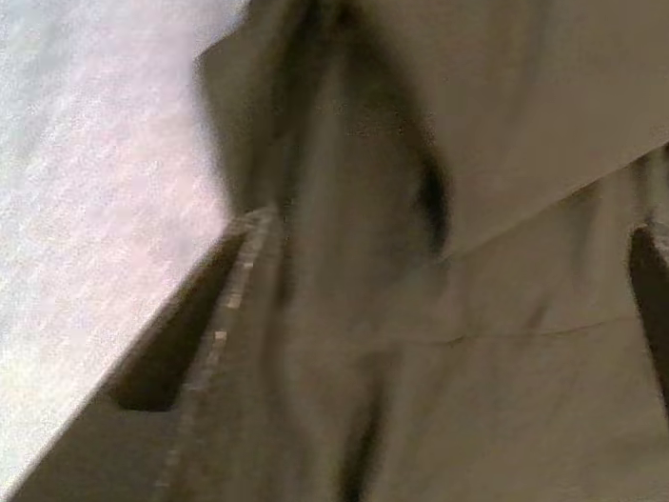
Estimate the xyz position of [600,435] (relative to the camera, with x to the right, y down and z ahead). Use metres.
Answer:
(0.118, 0.082, 0.262)

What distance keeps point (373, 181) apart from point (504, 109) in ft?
0.173

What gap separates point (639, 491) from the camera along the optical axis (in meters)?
0.279

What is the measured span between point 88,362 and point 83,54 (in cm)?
9.3

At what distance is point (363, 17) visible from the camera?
201mm

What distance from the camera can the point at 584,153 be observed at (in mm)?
222

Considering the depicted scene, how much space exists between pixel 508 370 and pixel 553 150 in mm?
88

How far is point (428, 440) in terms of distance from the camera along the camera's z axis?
0.775 ft

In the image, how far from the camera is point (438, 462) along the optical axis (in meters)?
0.239

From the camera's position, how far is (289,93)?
0.210m

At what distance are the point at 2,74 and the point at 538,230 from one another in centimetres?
18.7

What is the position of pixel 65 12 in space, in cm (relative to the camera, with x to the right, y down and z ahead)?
(-7.7, -6.9, 18.8)

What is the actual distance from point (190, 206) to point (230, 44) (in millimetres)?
52

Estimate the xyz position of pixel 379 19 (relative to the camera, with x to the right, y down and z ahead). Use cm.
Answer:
(1.5, -7.4, 19.7)

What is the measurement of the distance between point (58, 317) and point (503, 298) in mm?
154

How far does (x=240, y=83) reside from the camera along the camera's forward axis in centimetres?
19.8

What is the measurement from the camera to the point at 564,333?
244 millimetres

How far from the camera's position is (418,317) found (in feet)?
0.741
